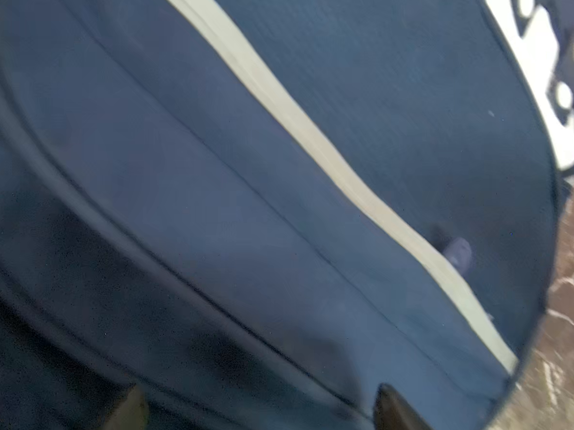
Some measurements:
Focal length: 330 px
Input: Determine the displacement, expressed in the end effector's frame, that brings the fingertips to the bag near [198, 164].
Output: left: 1.4 cm, then up: 6.1 cm, then forward: 2.2 cm
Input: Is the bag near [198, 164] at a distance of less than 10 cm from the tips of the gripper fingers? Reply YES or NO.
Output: YES
